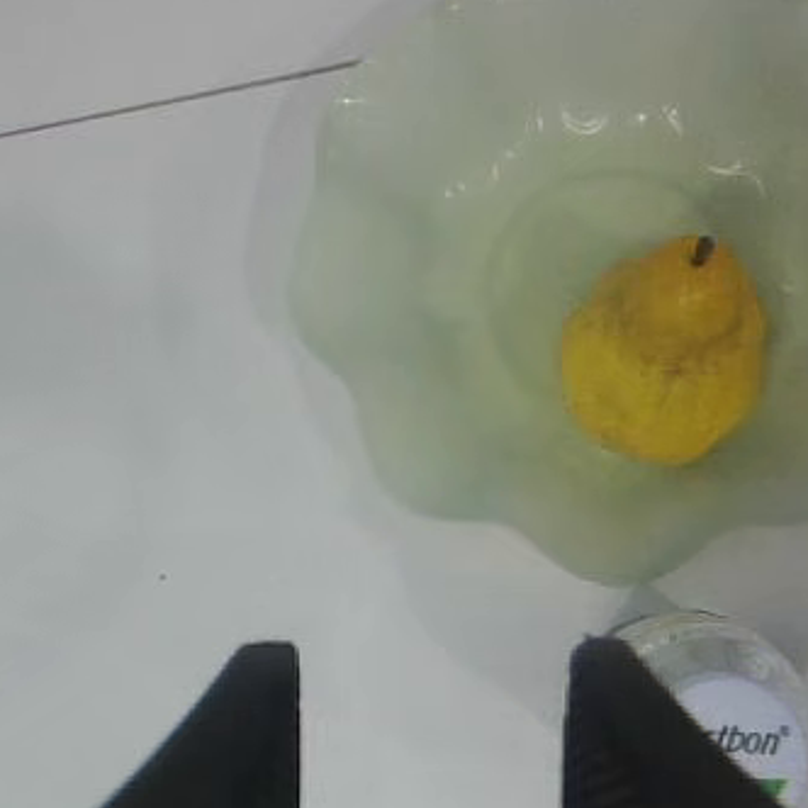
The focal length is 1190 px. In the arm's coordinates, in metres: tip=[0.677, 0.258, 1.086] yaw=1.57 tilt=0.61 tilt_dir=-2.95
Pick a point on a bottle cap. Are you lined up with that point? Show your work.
Bottle cap: pixel (733, 709)
Going straight down, the gripper lands at: (532, 700)
Error right in the image ≈ 0.046 m
Error up in the image ≈ 0.000 m
Image right, in the arm's axes = (cos(yaw), sin(yaw)) = (cos(1.57), sin(1.57)) = (0.001, 1.000)
Image up, in the arm's axes = (-sin(yaw), cos(yaw)) = (-1.000, 0.001)
Move = error right × image right + error up × image up = 0.046 × (0.001, 1.000) + 0.000 × (-1.000, 0.001) = (0.000, 0.046) m
New position = tip + move = (0.677, 0.258) + (0.000, 0.046) = (0.677, 0.304) m
Length of the move = √(0.000² + 0.046²) = 0.046 m
Lined up (within 0.02 m)? 0.046 ≥ 0.02, so no
